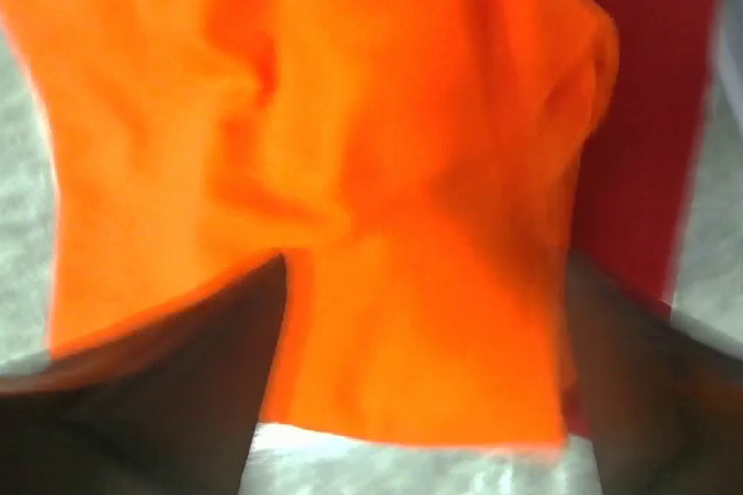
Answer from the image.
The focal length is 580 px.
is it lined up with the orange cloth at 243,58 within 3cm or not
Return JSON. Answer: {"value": false}
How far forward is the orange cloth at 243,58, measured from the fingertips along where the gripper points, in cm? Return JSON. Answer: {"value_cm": 6.7}
